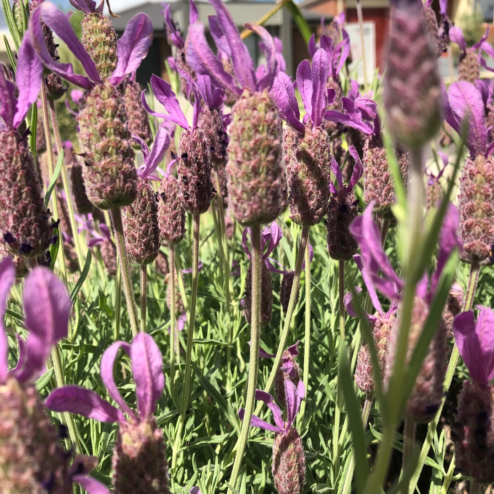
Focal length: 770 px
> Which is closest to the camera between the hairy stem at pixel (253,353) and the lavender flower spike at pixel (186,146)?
hairy stem
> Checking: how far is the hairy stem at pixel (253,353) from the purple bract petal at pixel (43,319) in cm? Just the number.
6.1
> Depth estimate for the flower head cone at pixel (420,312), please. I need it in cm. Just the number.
16.1
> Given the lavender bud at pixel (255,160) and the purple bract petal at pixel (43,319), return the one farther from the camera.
lavender bud
